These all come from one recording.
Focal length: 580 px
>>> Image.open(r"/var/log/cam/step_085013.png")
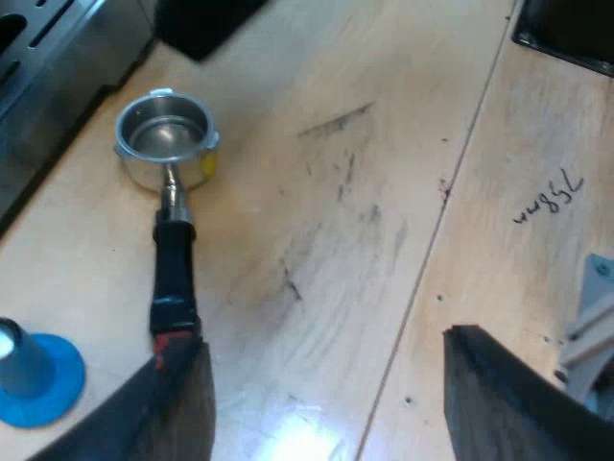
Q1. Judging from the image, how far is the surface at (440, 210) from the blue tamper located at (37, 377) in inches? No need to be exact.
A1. 10

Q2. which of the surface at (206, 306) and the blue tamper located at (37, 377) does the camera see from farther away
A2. surface at (206, 306)

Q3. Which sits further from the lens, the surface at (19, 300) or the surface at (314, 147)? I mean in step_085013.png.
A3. surface at (314, 147)

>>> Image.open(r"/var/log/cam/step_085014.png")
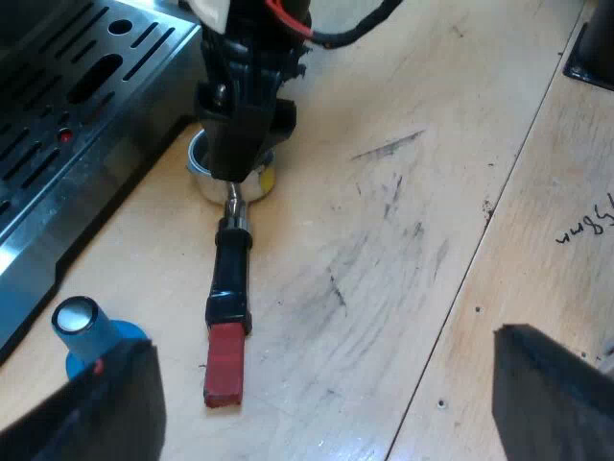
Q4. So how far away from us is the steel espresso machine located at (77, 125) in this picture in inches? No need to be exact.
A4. 16

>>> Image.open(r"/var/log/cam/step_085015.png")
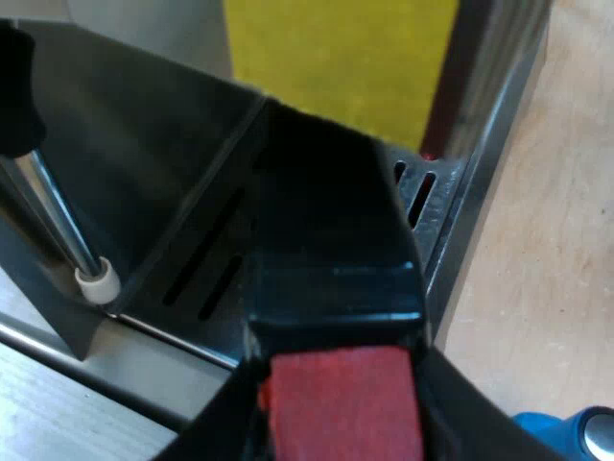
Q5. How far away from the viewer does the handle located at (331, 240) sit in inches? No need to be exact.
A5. 3

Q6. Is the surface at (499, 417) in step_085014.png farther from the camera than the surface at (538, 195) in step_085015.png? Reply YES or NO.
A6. NO.

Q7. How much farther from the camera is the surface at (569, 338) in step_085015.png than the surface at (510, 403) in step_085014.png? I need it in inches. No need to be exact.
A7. 8

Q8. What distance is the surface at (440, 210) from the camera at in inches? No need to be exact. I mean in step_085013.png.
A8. 16

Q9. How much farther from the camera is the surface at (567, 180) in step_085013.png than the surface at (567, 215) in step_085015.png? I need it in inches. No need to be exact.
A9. 3

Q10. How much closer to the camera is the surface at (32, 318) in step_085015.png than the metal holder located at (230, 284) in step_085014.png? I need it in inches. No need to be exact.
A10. 6

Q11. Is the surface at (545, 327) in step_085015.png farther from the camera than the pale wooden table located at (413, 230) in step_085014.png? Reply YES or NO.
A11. NO.

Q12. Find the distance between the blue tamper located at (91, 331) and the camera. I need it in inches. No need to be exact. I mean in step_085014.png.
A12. 12

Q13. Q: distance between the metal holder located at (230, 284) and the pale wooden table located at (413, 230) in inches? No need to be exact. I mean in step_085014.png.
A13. 5

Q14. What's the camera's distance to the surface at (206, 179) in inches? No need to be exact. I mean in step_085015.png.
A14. 11

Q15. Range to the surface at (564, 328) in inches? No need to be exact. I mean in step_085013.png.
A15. 14

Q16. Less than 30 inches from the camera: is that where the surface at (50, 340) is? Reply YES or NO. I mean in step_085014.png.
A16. YES.

